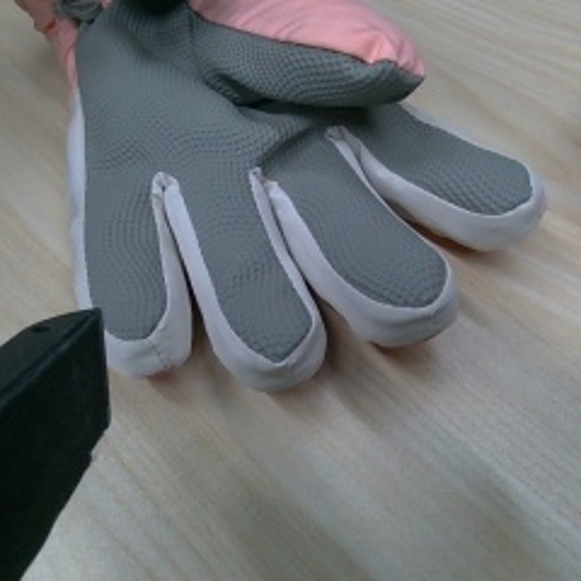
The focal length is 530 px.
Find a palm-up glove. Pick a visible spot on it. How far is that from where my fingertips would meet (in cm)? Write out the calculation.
Where the fingertips would meet: pixel (336, 320), depth ≈ 11.2 cm
Palm-up glove: pixel (248, 148), depth ≈ 14.0 cm
Ahead = object depth - fingertip depth = 14.0 - 11.2 = 2.8 cm
Right of the fingertips ≈ -2.1 cm
Down from the fingertips ≈ -4.4 cm
Distance = √(ahead² + right² + down²) = √(2.8² + (-2.1)² + (-4.4)²) = 5.6 cm
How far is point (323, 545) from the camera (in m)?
0.116
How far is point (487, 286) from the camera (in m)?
0.149
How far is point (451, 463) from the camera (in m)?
0.124
